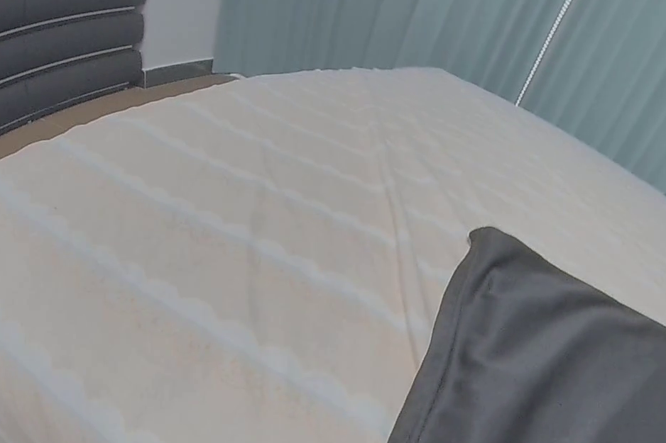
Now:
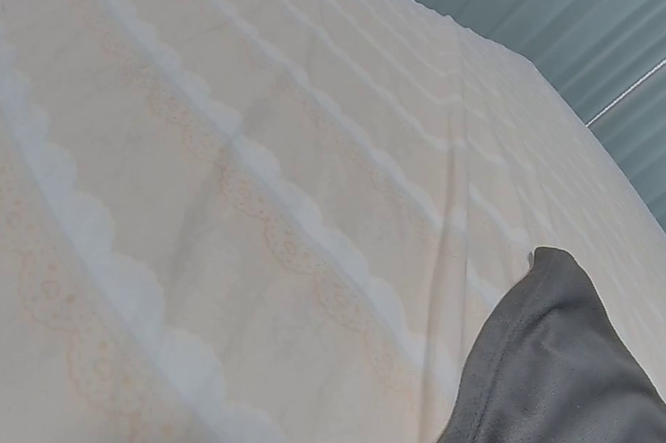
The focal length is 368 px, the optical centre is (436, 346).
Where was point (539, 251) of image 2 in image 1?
[472, 234]
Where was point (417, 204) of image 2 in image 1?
[375, 237]
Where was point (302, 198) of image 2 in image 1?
[303, 261]
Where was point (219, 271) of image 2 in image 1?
[276, 313]
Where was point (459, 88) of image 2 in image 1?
[380, 135]
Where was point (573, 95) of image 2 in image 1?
[493, 80]
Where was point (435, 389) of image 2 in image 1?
[418, 338]
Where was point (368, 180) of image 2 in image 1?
[338, 234]
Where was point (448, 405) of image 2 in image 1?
[429, 345]
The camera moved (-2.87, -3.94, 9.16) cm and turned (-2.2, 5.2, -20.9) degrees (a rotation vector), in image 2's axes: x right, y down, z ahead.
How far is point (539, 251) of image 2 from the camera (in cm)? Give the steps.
Same point in image 1: (472, 234)
Lens distortion: small
With the camera's turn undone = (472, 234) rotated by (2.2, -5.2, 20.9) degrees = (480, 234)
Shift in x = 480 - 539 = -59 px
Pixels from centre = 480 - 436 = 44 px
Depth = (focal length · move right - pixels from centre · move ahead) / shift = (368 · (-2.87) - 44 · 9.16) / (-59) = (-1056.16 - 403.04) / (-59) = -1459.2 / (-59) = 24.7 cm
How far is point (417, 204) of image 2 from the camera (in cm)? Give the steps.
Same point in image 1: (375, 237)
Lens distortion: small
With the camera's turn undone = (375, 237) rotated by (2.2, -5.2, 20.9) degrees = (387, 199)
Shift in x = 387 - 417 = -30 px
Pixels from centre = 387 - 436 = -49 px
Depth = (focal length · move right - pixels from centre · move ahead) / shift = (368 · (-2.87) - (-49) · 9.16) / (-30) = (-1056.16 - (-448.84)) / (-30) = -607.32 / (-30) = 20.2 cm
